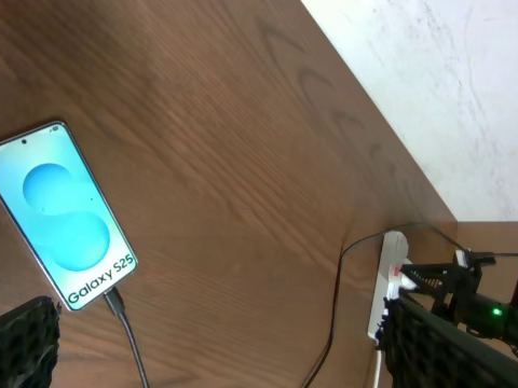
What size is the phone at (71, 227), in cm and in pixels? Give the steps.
Real span ≈ 14.2 cm
Edge pixels: (17, 136), (108, 288)
Span in the image = √((108 - 17)² + (288 - 136)²) = 177 px
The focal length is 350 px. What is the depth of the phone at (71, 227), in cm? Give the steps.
Depth = focal length × real span / span in the image = 350 × 14.2 / 177 = 28.1 cm
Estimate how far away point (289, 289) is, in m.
0.484
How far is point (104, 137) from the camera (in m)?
0.314
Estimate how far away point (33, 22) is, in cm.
27.7
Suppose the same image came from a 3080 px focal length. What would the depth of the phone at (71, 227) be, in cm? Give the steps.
Depth = focal length × real span / span in the image = 3080 × 14.2 / 177 = 247.1 cm
